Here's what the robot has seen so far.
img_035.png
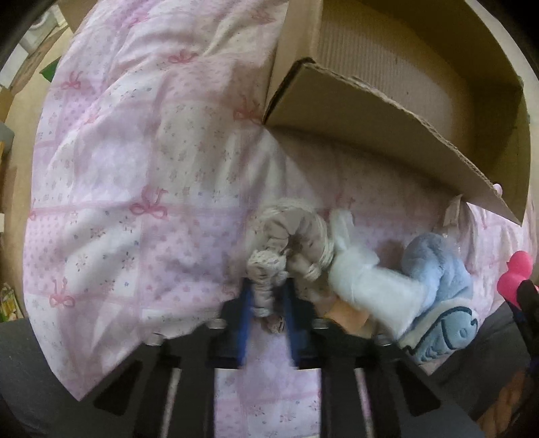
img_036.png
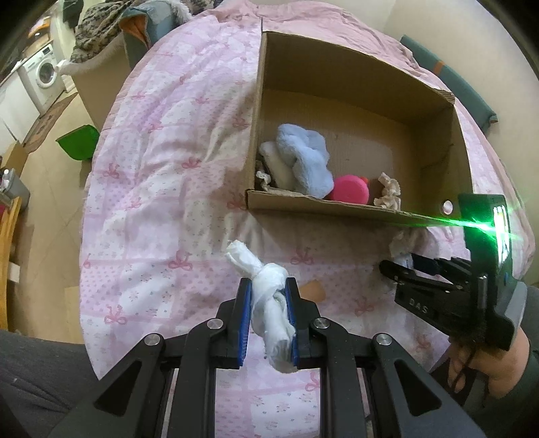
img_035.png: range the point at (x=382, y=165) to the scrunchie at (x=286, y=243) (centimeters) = 10.3
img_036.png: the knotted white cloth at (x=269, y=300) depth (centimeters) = 10.2
